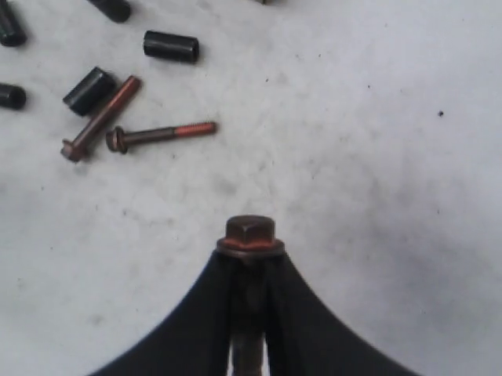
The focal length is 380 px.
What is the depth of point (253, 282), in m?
0.106
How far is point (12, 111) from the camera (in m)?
0.278
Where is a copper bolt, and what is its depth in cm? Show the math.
Location: (74, 150)
Edge pixels: (65, 156), (140, 81)
Span in pixels = √((140 − 65)² + (156 − 81)²) = 106 px
Real span ≈ 7.2 cm
Depth = focal length × real span / span in pixels = 380 × 7.2 / 106 = 25.8 cm
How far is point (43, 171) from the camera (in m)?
0.278
